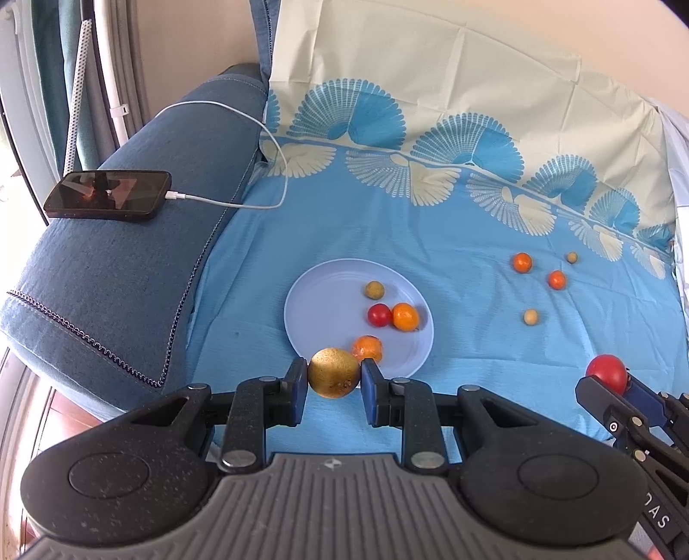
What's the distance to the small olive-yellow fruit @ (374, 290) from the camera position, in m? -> 0.448 m
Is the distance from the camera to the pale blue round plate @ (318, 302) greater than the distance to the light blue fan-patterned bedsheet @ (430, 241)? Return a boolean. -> false
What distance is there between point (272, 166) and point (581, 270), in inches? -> 28.9 in
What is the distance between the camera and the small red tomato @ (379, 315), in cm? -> 41.8 cm
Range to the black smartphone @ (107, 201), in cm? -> 27.8 cm
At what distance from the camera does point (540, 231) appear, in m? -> 0.630 m
